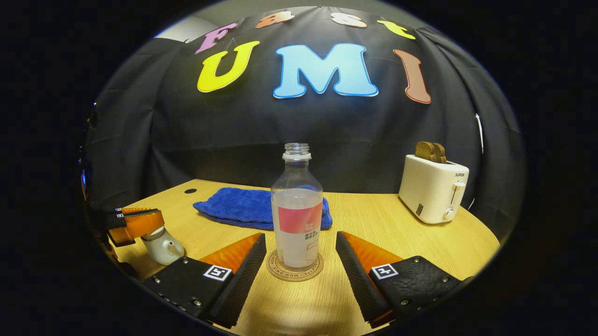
distance the blue towel located at (233, 207) to the bench located at (383, 224) ... 353 mm.
further back: the coaster located at (294, 272) or the blue towel located at (233, 207) ... The blue towel.
the bench located at (383, 224) distance to camera ... 285 mm.
sensor-to-surface at (249, 131) distance ... 509 mm.
camera range to the surface at (334, 183) ... 503 mm.
estimated depth of the surface at (291, 188) ... 140 mm.
range to the surface at (370, 154) ... 449 mm.
